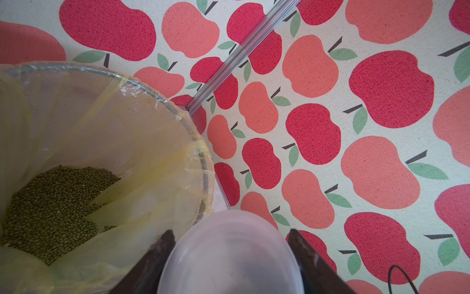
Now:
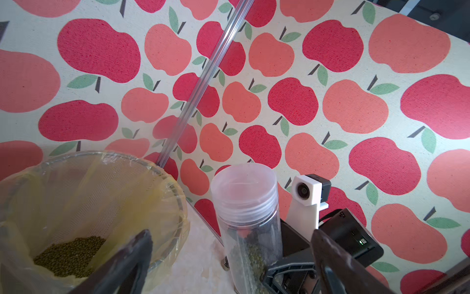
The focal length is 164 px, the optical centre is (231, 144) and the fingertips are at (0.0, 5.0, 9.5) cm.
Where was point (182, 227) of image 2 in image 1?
[203, 219]
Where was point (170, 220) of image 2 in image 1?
[189, 202]
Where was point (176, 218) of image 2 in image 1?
[197, 202]
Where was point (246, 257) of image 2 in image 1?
out of view
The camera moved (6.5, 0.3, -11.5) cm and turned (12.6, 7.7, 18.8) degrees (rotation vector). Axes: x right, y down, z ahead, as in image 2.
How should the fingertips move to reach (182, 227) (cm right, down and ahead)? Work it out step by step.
Same point in image 1: (203, 219)
Lens distortion: small
Corrected for the turn = (203, 219) rotated by (-12.6, -7.7, -18.8) degrees = (211, 281)
Parallax in y = 281 - 227 = 54 px
Pixels from centre = 281 - 144 = 137 px
Depth = (focal length · move down - pixels from centre · move ahead) / parallax = (164 · 0.3 - 137 · (-11.5)) / 54 = (49.2 - (-1575.5)) / 54 = 1624.7 / 54 = 30.1 cm
Right of the camera ≈ -9.1 cm
Down from the camera ≈ 14.3 cm
Offset = (right, down, depth) - fingertips = (-9.1, 14.3, 30.1) - (0.0, 5.0, 9.5) = (-9.1, 9.3, 20.6) cm
Between the fingers? no
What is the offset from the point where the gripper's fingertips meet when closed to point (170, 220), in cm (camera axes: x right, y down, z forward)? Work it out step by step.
Same point in image 1: (189, 202)
Lens distortion: small
Corrected for the turn = (189, 202) rotated by (-12.6, -7.7, -18.8) degrees = (189, 266)
Parallax in y = 266 - 220 = 46 px
Pixels from centre = 266 - 144 = 122 px
Depth = (focal length · move down - pixels from centre · move ahead) / parallax = (164 · 0.3 - 122 · (-11.5)) / 46 = (49.2 - (-1403)) / 46 = 1452.2 / 46 = 31.6 cm
Right of the camera ≈ -11.7 cm
Down from the camera ≈ 13.7 cm
Offset = (right, down, depth) - fingertips = (-11.7, 13.7, 31.6) - (0.0, 5.0, 9.5) = (-11.7, 8.7, 22.1) cm
Between the fingers? no
